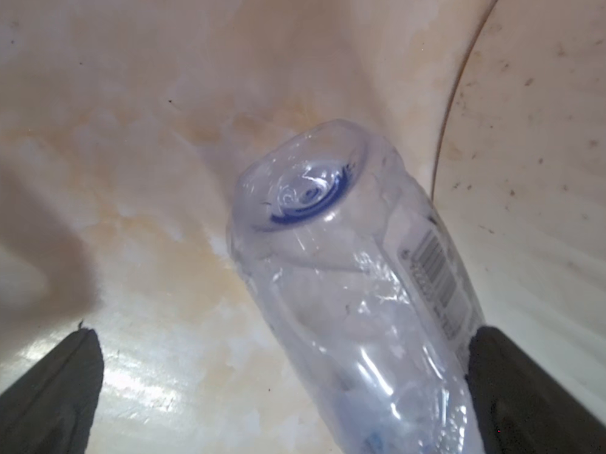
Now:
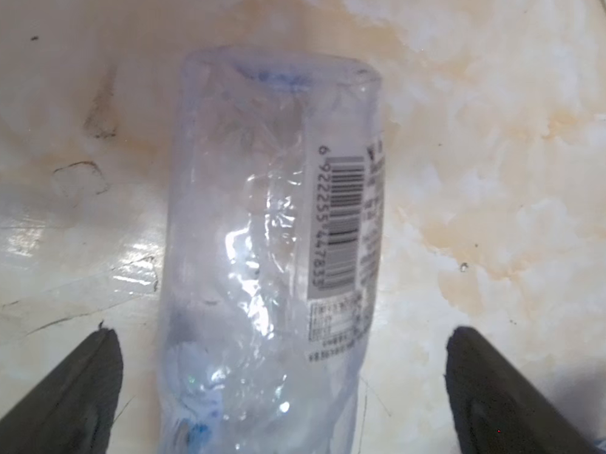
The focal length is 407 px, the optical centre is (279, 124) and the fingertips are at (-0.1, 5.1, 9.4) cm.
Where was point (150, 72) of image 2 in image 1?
out of view
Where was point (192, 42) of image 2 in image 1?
[15, 259]
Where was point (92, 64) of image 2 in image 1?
out of view
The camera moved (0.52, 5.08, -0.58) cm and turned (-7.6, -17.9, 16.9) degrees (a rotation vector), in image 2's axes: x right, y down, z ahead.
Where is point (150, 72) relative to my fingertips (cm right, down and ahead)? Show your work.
Same point in image 1: out of view, so can't triangulate
Depth by eye ≈ 11.8 cm
Right of the camera = (x − centre x) × depth ÷ focal length = (150 − 279) × 11.8 ÷ 407 = -3.7 cm
Down from the camera = (y − centre y) × depth ÷ focal length = (72 − 124) × 11.8 ÷ 407 = -1.5 cm
From the fingertips = (right, down, depth) − fingertips = (-3.7, -1.5, 11.8) − (-0.1, 5.1, 9.4) = (-3.6, -6.6, 2.4) cm
Between the fingers? no
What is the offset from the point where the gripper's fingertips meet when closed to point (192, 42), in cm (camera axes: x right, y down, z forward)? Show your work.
Same point in image 1: (15, 259)
Lens distortion: small
Corrected for the turn = (15, 259) rotated by (7.6, 17.9, -16.9) degrees = (208, 232)
Parallax in y = 232 − 42 = 190 px
Pixels from centre = 232 − 124 = 108 px
Depth = (focal length × move down − pixels from centre × move ahead) ÷ parallax = (407 × 5.08 − 108 × (-0.58)) ÷ 190 = (2067.56 − (-62.64)) ÷ 190 = 2130.2 ÷ 190 = 11.2 cm
Right of the camera ≈ -2.4 cm
Down from the camera ≈ -2.1 cm
From the fingertips = (right, down, depth) − fingertips = (-2.4, -2.1, 11.2) − (-0.1, 5.1, 9.4) = (-2.3, -7.2, 1.8) cm
Between the fingers? no
